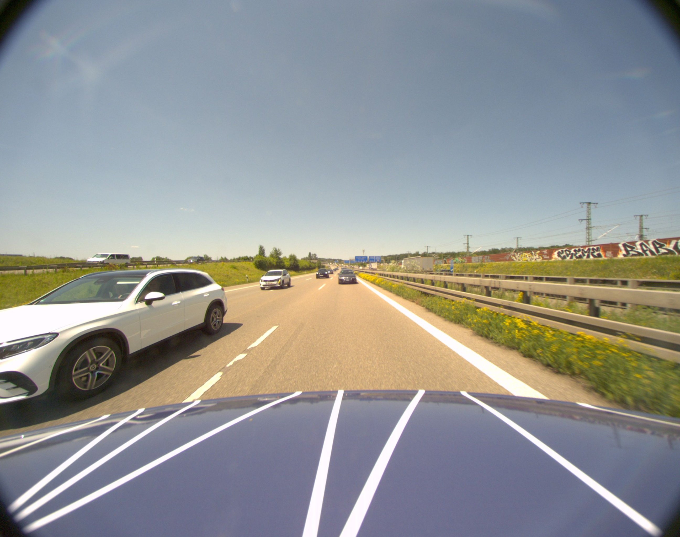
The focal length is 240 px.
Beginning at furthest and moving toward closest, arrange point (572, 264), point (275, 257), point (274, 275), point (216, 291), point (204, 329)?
point (275, 257) → point (572, 264) → point (274, 275) → point (216, 291) → point (204, 329)

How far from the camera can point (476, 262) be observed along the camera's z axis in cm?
6467

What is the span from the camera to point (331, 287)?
68.5ft

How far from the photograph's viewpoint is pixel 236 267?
49780 millimetres

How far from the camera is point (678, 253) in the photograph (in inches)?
1054

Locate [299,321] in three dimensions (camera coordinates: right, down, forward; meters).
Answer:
(-1.35, 1.61, 7.64)

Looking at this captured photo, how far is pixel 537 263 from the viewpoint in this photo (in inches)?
1688

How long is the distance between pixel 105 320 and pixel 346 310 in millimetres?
7002

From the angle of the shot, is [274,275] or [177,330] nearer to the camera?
[177,330]

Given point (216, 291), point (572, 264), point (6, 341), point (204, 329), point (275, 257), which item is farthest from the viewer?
point (275, 257)

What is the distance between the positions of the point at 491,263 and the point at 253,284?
54.1 meters

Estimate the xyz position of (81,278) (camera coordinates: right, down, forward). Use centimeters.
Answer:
(-2124, 59, 1951)

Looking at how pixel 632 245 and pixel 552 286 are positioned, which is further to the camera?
pixel 632 245

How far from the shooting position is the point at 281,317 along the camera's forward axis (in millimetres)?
8398

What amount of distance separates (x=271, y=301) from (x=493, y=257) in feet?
208

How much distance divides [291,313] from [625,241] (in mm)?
46277

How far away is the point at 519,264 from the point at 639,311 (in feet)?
180

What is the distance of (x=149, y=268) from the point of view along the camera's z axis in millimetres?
28955

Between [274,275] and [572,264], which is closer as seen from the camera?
[274,275]

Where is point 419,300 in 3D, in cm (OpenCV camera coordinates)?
(315, 117, 957)

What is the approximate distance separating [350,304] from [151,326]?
7624 mm

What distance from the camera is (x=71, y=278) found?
736 inches

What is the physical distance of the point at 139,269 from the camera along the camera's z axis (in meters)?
26.9
